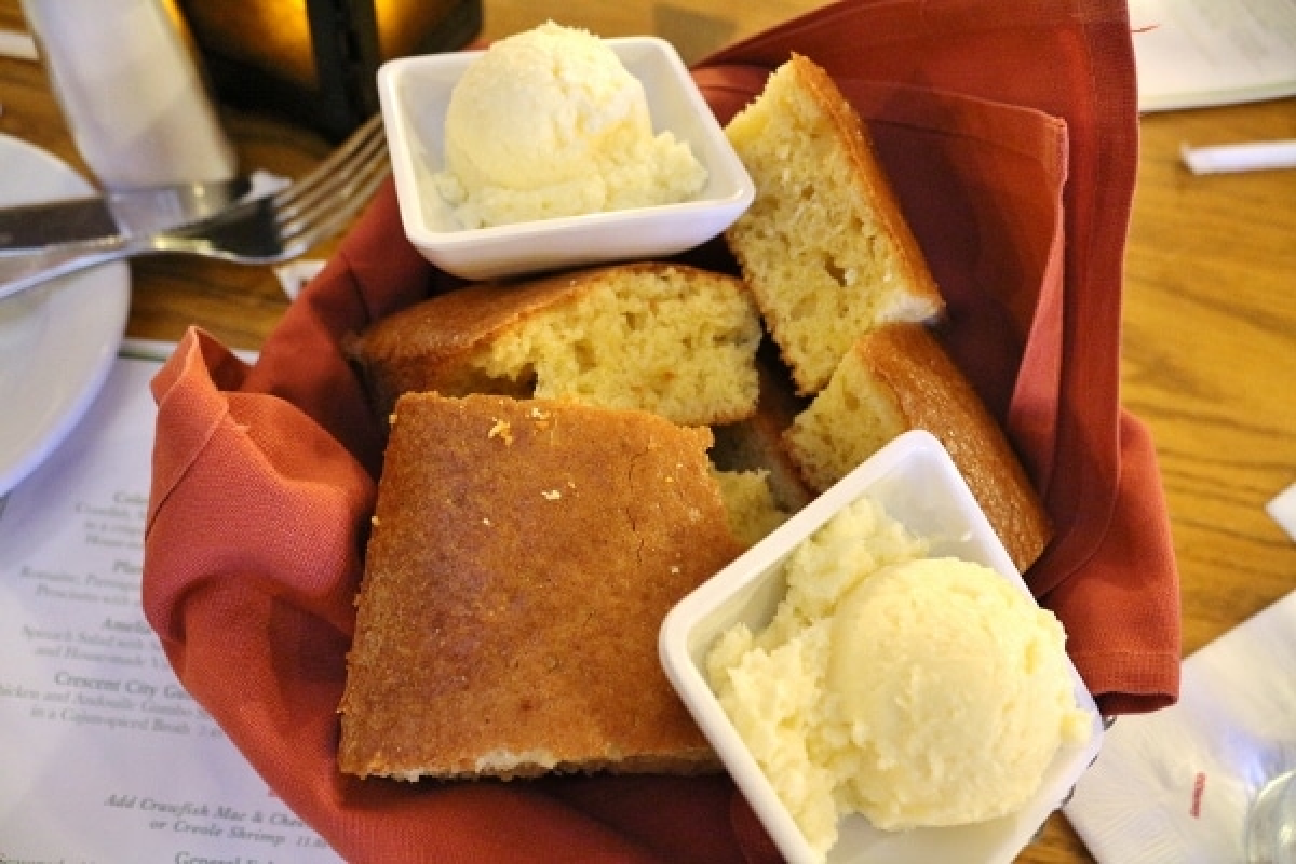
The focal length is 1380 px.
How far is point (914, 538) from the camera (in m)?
0.259
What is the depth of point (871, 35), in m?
0.315
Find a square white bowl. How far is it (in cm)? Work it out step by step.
Position in the image: (556, 236)
Edges: (392, 167), (754, 189)
Size in pixels = √((754 - 392)² + (189 - 167)²) = 363 px
True size ≈ 7.9 cm
Depth = focal length × true size / size in pixels = 1380 × 7.9 / 363 = 30.0 cm
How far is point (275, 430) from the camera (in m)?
0.272
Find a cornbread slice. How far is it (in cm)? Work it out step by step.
Position in the image: (579, 344)
Edges: (351, 344), (757, 340)
Size in pixels = √((757 - 351)² + (344 - 340)²) = 406 px
True size ≈ 8.7 cm
Depth = focal length × true size / size in pixels = 1380 × 8.7 / 406 = 29.6 cm
